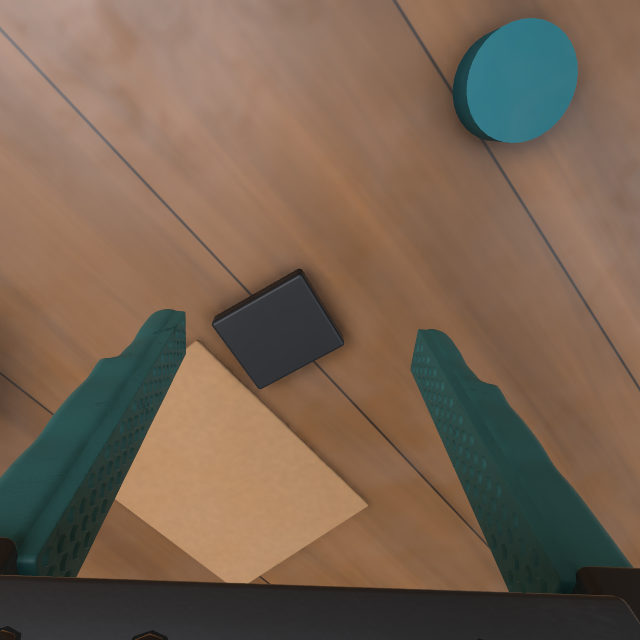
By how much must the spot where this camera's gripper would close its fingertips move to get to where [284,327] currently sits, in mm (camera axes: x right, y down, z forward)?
(-12, -4, 82)

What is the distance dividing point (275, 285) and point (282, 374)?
51 mm

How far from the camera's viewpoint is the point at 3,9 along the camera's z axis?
0.201m

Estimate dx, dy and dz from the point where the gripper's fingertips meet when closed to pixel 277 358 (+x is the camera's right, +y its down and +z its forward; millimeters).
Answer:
(-17, 14, 89)

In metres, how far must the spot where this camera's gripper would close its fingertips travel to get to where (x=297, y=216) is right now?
0.094

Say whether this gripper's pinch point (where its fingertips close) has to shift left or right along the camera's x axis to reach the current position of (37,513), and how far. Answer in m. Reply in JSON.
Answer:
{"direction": "left", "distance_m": 0.039}

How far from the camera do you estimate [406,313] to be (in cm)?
26.3

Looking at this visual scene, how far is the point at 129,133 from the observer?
222 millimetres

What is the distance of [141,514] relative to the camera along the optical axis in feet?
1.007

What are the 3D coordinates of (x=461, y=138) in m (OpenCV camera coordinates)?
(0.069, -0.088, 0.229)

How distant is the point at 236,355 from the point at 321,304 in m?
0.054

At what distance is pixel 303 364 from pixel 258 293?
4.6 cm

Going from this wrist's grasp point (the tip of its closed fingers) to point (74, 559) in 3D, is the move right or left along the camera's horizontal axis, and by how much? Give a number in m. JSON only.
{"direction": "left", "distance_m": 0.037}

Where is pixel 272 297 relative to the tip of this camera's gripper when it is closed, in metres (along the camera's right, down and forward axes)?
(-0.018, -0.019, 0.076)

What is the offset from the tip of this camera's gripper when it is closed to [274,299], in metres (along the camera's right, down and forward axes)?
(-0.017, -0.018, 0.076)

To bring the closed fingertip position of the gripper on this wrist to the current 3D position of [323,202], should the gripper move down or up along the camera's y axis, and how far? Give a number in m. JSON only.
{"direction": "up", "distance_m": 0.067}

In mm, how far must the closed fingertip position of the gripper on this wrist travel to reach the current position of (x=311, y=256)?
90

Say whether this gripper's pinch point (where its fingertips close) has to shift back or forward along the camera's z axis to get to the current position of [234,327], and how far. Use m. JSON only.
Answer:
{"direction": "forward", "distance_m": 0.081}

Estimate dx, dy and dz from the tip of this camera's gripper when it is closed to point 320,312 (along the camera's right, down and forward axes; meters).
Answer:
(0.007, -0.011, 0.080)

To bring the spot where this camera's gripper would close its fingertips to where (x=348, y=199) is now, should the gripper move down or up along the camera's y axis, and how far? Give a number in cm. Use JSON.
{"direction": "up", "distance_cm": 6.8}
